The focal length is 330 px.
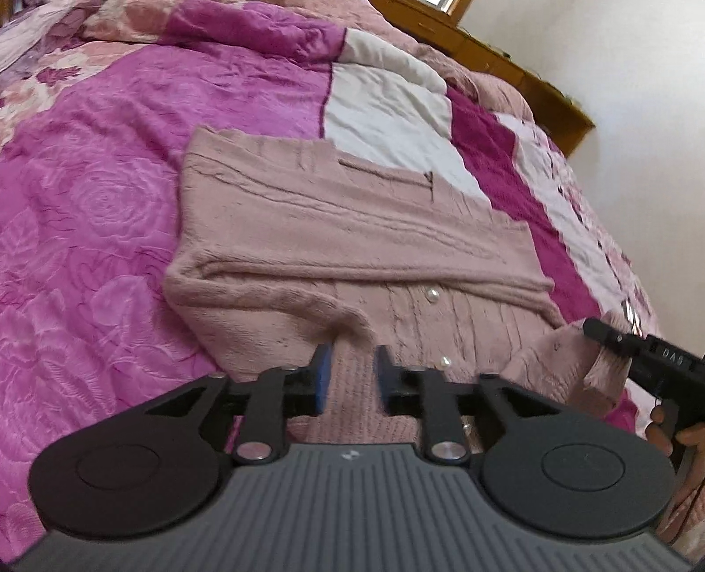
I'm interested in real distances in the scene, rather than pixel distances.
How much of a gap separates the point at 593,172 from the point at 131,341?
245.6cm

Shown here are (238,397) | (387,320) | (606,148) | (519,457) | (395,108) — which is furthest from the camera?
(606,148)

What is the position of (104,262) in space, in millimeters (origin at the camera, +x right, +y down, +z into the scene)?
(-181, -10, 190)

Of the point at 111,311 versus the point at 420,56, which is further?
the point at 420,56

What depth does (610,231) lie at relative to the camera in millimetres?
1577

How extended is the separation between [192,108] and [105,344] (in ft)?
1.079

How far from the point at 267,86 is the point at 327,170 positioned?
0.866ft

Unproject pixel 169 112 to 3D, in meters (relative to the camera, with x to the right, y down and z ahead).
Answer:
(-0.226, -0.202, 0.324)

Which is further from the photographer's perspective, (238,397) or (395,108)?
(395,108)

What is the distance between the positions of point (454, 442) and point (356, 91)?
2.231ft

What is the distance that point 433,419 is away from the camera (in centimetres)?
7.1

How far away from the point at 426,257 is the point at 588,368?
0.626 feet

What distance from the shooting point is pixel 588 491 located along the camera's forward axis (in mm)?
38

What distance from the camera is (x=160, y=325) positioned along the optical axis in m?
0.191

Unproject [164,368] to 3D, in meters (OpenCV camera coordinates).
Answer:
(-0.118, 0.058, 0.177)

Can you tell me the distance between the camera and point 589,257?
564 millimetres

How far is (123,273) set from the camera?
19.5cm

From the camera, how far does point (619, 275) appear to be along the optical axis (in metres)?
0.603

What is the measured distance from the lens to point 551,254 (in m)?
0.491

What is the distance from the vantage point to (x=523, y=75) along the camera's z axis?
1855 mm

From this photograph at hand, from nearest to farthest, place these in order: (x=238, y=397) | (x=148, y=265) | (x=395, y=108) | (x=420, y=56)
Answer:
(x=238, y=397), (x=148, y=265), (x=395, y=108), (x=420, y=56)

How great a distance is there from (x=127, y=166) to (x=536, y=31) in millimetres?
3409

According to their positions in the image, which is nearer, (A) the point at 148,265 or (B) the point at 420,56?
(A) the point at 148,265
